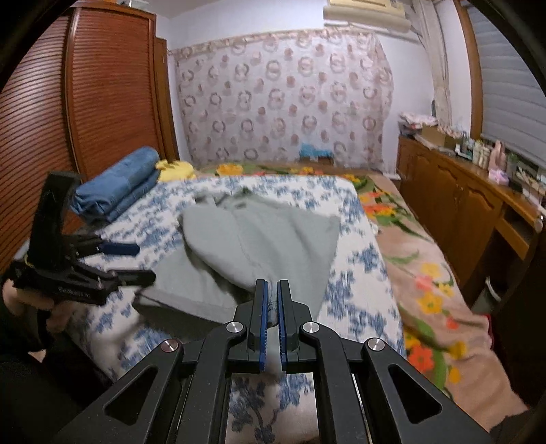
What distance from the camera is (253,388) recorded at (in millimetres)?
148

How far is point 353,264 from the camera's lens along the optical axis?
25.7 centimetres

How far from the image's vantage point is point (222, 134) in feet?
6.70

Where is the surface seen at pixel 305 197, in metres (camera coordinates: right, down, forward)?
(0.068, -0.073, 0.407)

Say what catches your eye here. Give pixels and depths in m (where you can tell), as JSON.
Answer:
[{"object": "flowered blanket", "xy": [419, 273], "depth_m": 0.525}, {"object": "louvred wardrobe", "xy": [85, 89]}, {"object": "pants", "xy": [259, 235]}, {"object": "yellow plush toy", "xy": [174, 168], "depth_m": 1.171}]

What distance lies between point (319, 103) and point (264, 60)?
2.307ft

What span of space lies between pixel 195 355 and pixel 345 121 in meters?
2.19

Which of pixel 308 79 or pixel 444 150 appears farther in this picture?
pixel 308 79

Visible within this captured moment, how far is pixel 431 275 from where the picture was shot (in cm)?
50.6

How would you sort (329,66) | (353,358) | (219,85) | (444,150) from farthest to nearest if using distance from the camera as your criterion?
1. (219,85)
2. (329,66)
3. (444,150)
4. (353,358)

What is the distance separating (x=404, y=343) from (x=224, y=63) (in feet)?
7.88

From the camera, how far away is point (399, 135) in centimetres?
171.0

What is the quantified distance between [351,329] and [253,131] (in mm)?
2147

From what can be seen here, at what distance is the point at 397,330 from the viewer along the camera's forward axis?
0.572 ft

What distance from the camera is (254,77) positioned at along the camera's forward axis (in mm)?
1662

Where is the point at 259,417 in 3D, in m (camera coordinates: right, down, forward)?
(-0.009, 0.148, 0.125)

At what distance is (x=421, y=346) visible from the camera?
13.80 inches

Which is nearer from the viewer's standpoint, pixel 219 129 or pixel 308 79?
pixel 308 79
